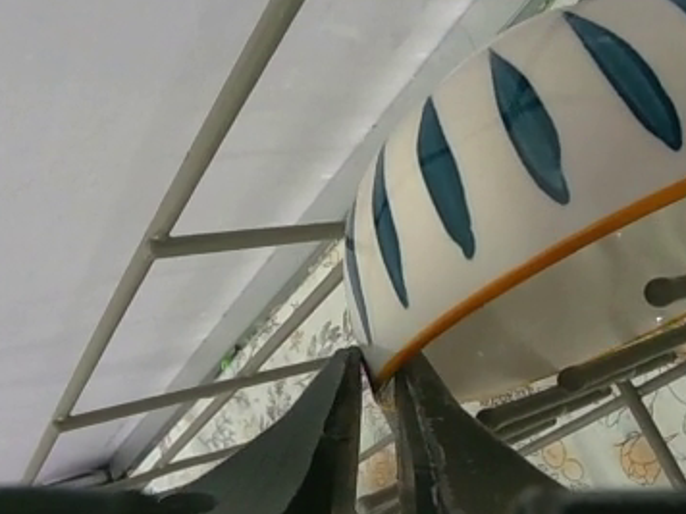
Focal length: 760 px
i need the depth for the surface at (442, 287)
=> Looks like 11.3 centimetres.
What's the distance between the surface at (613, 409) and the surface at (20, 337)?
=> Just about 32.5 centimetres.
I need to know if the surface at (20, 337) is closer than 20 centimetres to the camera. True or false?
=> false
What distance separates the surface at (613, 409) from the camera?
=> Looks like 25.8 centimetres.
